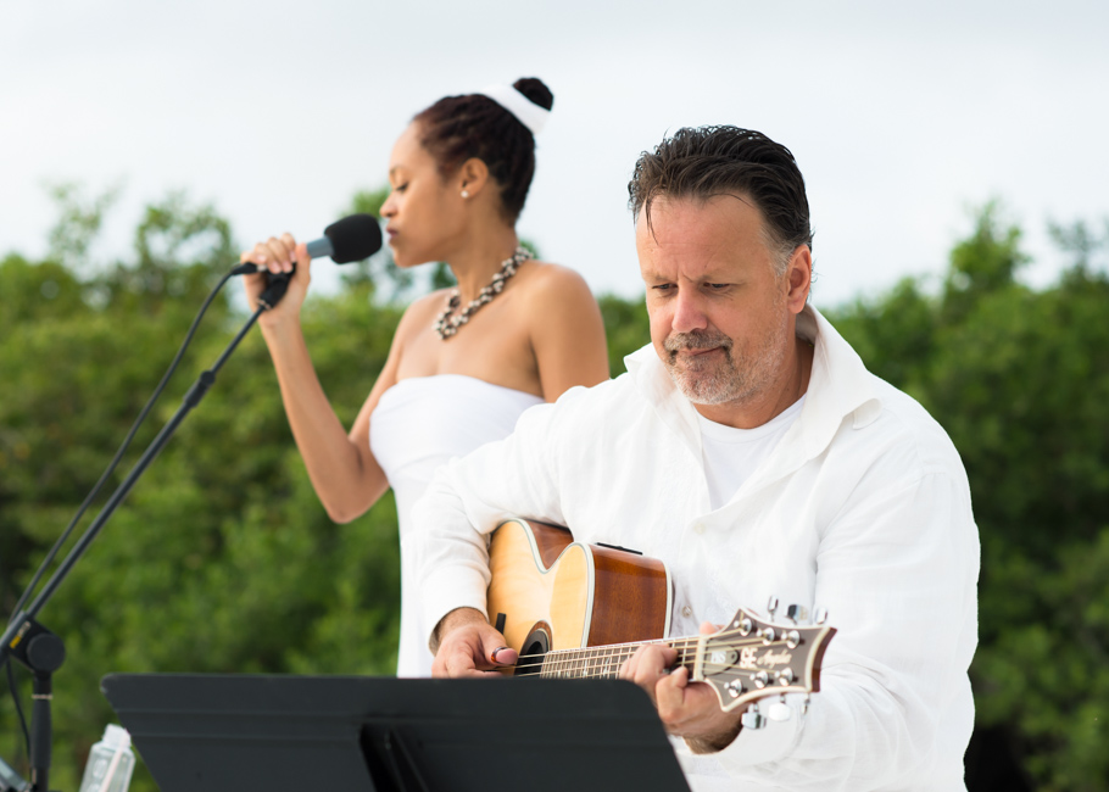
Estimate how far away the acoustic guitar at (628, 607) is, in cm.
487.9
